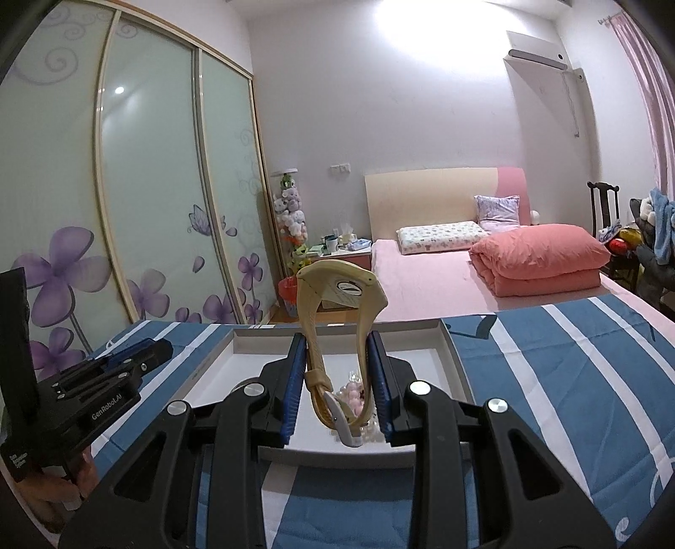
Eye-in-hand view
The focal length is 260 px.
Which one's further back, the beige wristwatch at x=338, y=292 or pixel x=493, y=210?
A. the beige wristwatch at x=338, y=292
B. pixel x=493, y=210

B

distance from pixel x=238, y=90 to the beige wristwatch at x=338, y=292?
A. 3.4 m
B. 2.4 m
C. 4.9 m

B

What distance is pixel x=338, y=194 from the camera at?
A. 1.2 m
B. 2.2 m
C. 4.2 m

B

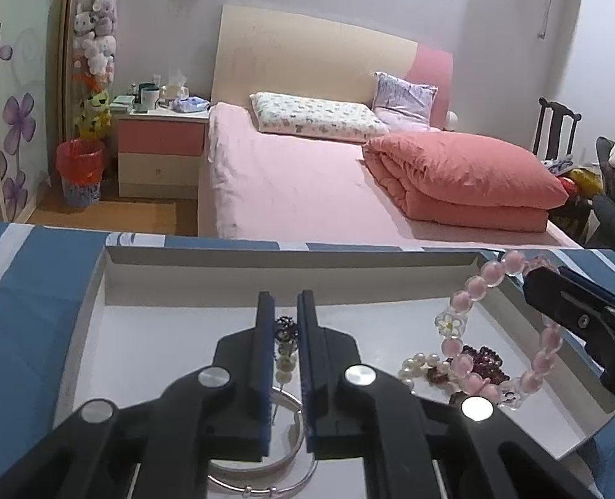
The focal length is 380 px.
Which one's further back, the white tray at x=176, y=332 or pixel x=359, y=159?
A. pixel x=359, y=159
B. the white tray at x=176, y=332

A

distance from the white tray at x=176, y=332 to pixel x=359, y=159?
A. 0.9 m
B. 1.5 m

B

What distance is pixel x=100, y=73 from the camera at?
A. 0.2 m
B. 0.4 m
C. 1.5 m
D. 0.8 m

C

